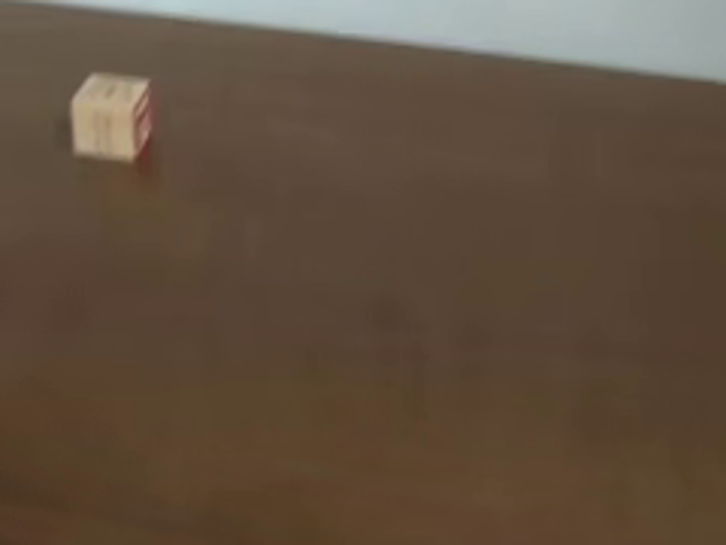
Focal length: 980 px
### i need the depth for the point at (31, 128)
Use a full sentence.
The camera sees the point at (31, 128) at a depth of 49.3 centimeters.

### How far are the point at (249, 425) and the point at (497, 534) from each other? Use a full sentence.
The straight-line distance between the point at (249, 425) and the point at (497, 534) is 9.1 centimeters.

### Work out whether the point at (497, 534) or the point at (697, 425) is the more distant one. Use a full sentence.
Out of the point at (497, 534) and the point at (697, 425), the one further from the camera is the point at (697, 425).

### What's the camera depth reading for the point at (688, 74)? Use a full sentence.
Seen from the camera, the point at (688, 74) lies at a depth of 61.9 centimeters.

